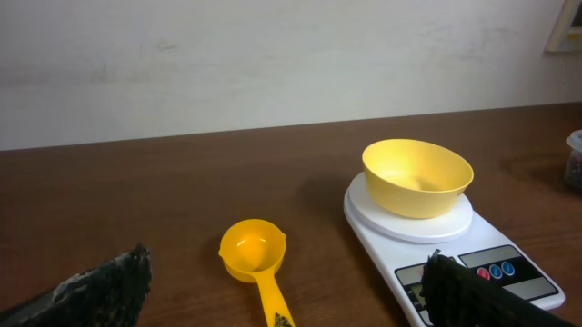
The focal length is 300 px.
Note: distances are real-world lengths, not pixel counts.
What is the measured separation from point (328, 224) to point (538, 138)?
0.54 metres

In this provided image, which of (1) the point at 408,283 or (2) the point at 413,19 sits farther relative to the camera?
(2) the point at 413,19

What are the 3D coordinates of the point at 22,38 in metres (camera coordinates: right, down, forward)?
(-0.425, -0.198, 0.462)

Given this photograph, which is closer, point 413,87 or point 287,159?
point 287,159

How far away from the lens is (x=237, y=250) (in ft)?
1.02

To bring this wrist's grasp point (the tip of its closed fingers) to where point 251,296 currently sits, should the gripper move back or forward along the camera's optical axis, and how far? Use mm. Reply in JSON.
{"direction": "forward", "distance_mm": 184}

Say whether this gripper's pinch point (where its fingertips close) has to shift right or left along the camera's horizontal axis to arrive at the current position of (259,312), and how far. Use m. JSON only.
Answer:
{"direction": "left", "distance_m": 0.028}

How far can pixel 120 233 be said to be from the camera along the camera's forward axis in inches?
13.79

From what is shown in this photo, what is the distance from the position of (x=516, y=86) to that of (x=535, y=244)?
57.7 centimetres

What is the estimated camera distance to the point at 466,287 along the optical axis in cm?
7.7

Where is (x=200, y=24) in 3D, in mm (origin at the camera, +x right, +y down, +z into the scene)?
(-159, -245, 512)

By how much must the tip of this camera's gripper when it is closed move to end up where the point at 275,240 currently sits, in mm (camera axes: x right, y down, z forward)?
(-17, 47, 219)

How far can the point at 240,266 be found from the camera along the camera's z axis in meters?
0.30

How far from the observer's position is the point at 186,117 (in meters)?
0.58

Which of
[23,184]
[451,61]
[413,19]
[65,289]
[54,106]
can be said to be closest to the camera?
[65,289]

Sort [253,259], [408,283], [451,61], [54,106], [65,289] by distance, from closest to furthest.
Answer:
[65,289]
[408,283]
[253,259]
[54,106]
[451,61]

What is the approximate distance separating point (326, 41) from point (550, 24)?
551 millimetres

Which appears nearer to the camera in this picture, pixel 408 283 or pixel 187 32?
pixel 408 283

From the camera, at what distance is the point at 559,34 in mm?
691

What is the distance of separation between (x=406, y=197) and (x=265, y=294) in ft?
0.55

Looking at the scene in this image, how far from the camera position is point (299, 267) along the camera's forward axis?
0.31m

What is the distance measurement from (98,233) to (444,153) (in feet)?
1.42

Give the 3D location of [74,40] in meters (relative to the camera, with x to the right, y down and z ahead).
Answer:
(-0.357, -0.203, 0.479)

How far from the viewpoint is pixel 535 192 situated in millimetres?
437

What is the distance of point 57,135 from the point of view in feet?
1.77

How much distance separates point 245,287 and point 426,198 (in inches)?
7.87

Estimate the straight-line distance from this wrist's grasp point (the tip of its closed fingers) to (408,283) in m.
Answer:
0.22
